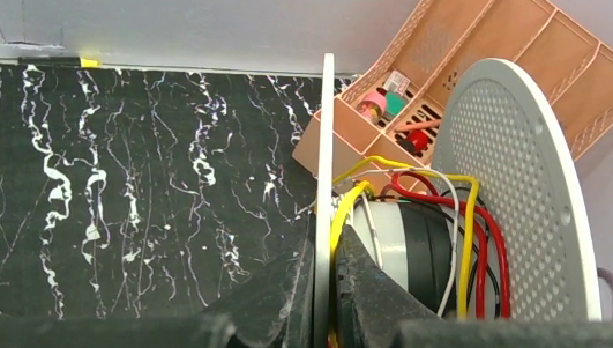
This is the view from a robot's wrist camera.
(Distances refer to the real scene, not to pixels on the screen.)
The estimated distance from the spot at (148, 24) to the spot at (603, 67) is 658 mm.
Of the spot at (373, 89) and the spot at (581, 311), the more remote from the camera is the spot at (373, 89).
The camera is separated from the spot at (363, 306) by 85 mm.
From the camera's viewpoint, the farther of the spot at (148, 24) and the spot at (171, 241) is the spot at (148, 24).
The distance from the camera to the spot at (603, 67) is 712 mm.
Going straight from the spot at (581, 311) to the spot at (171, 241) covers 518 mm.
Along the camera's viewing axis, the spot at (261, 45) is 791 mm out.
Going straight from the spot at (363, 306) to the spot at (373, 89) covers 823 mm.
